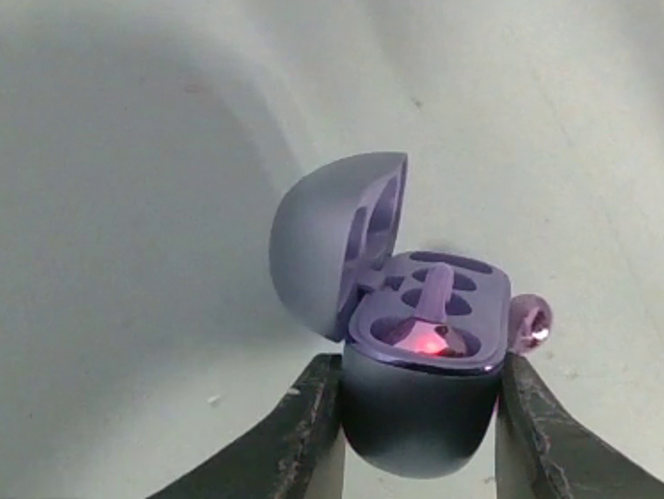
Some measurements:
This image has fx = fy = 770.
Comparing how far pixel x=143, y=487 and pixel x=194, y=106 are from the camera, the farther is pixel x=194, y=106.
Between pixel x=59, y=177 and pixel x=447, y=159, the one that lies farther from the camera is pixel x=447, y=159.
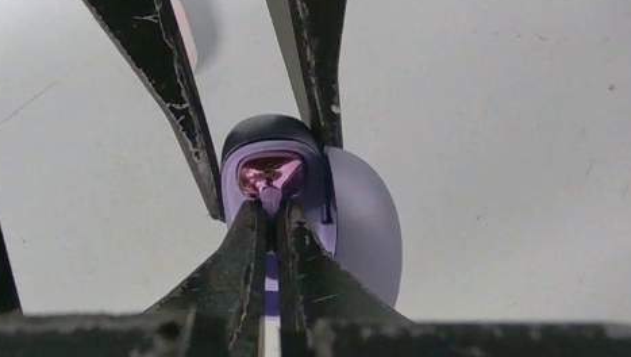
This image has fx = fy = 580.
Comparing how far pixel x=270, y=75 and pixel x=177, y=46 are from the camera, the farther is pixel x=270, y=75.
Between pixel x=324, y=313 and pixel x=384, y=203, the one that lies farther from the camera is pixel x=384, y=203.
